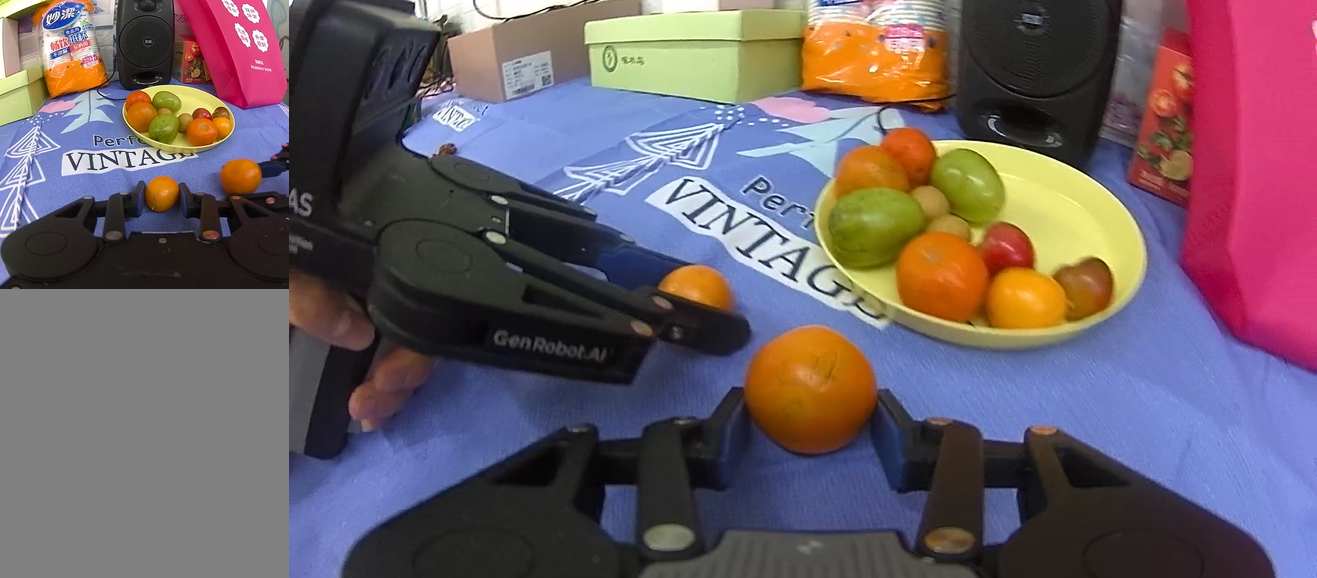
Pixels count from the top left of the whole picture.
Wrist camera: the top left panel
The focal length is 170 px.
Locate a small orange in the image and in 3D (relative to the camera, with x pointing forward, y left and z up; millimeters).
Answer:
(162, 193), at (132, -14, -40)

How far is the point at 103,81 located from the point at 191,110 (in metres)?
0.213

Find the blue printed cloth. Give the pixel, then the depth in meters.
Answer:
(66, 133), 0.233 meters

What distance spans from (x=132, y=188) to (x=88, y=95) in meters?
0.251

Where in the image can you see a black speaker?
(145, 44)

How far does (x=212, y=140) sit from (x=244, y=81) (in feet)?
0.597

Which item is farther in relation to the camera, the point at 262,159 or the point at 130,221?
the point at 262,159

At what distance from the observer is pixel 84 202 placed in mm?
90

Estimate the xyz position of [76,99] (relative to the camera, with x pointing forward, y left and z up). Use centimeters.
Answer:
(32.2, 14.6, 9.5)

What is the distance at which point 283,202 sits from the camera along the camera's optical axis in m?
0.087

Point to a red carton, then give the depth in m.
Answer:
[190, 62], 0.360 m

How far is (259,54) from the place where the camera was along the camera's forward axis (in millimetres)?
318

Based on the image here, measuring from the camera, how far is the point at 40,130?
241 millimetres

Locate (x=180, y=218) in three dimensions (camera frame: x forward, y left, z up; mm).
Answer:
(137, -32, -67)

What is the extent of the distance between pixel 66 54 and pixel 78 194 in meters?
0.302

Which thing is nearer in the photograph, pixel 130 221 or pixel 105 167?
pixel 130 221

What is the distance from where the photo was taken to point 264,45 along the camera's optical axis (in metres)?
0.318

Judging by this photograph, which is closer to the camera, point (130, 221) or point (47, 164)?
point (130, 221)

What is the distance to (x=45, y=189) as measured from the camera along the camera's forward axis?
0.152 metres

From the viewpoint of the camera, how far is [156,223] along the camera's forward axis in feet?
0.439

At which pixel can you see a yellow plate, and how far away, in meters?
[202, 98], 0.309 meters

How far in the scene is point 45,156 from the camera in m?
0.192
